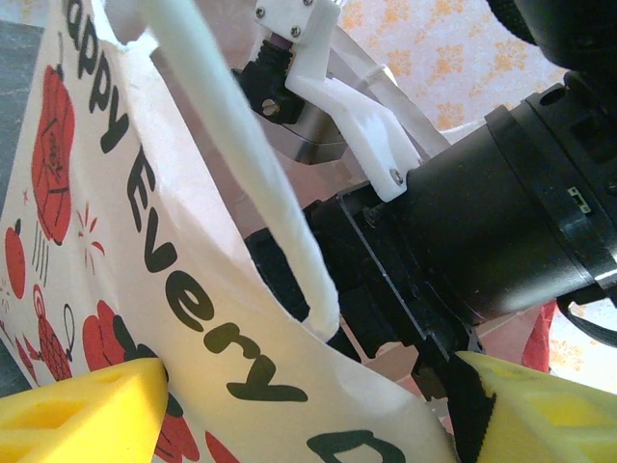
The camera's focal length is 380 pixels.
the point at column 518, row 268 camera depth (inches) = 4
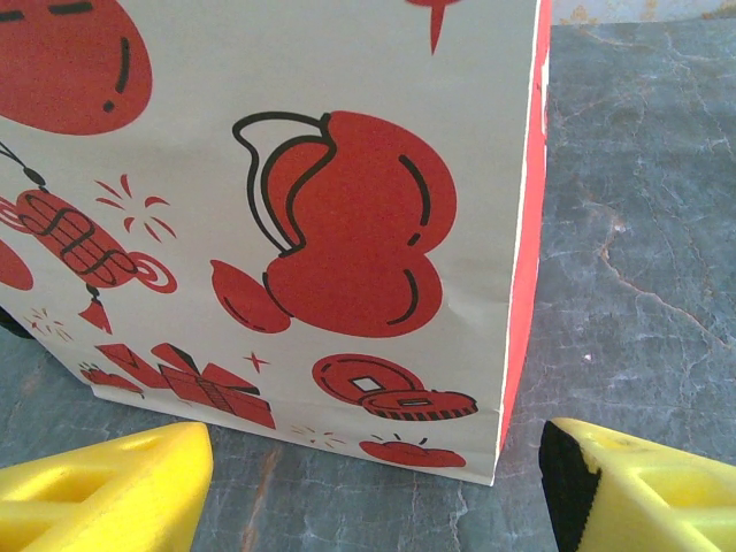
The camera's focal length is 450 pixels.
the paper bag at column 299, row 230 camera depth (inches) = 4
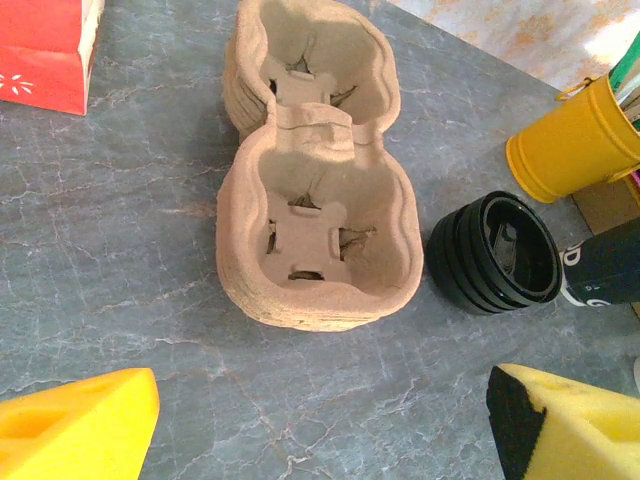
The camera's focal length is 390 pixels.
the brown pulp cup carrier at column 315, row 240 camera depth (inches) = 9
